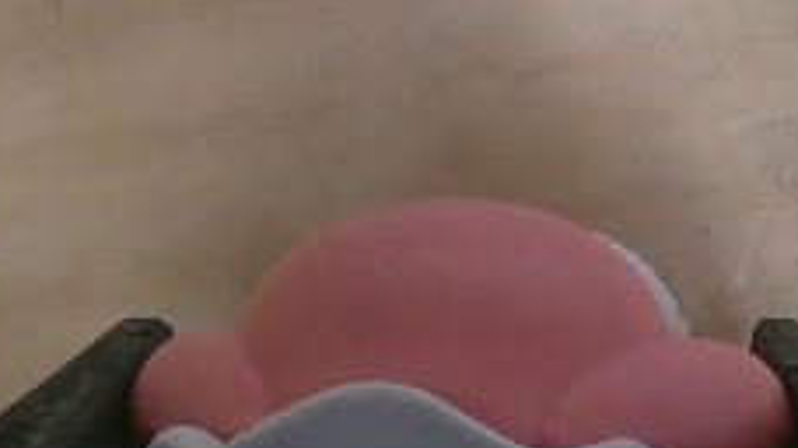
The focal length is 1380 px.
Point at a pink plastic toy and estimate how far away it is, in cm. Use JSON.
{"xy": [463, 428], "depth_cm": 10.4}
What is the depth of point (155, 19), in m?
0.20
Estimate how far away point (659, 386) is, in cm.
11.2
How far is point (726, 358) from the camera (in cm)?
11.7
